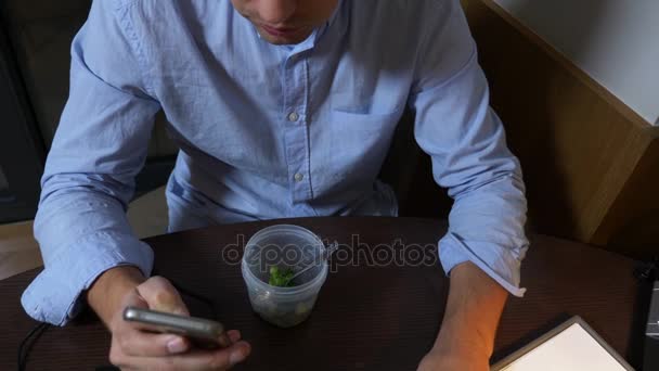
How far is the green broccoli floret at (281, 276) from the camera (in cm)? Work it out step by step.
Edge pixels: (268, 276), (294, 276)
Physical size ~ 3.5 cm
Size in the image = 294 - 268 = 26 px
Focal length ~ 480 px
Depth = focal length * physical size / size in the image = 480 * 3.5 / 26 = 64.6 cm
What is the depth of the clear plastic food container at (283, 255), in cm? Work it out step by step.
Edge pixels: (285, 224), (285, 327)
Physical size ~ 14.7 cm
Size in the image = 327 - 224 = 103 px
Depth = focal length * physical size / size in the image = 480 * 14.7 / 103 = 68.5 cm
